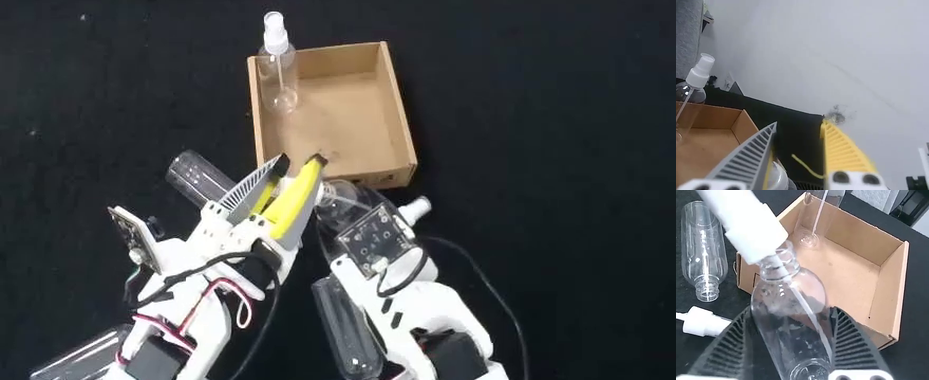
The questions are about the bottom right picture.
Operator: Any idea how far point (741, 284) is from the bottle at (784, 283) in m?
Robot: It comes to 0.129 meters.
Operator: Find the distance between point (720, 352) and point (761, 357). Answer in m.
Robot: I get 0.104 meters.
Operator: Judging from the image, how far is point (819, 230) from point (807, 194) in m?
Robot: It's about 0.047 meters.
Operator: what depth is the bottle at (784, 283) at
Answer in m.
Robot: It's roughly 0.099 meters from the lens.
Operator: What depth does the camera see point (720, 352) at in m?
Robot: 0.090 meters from the camera.
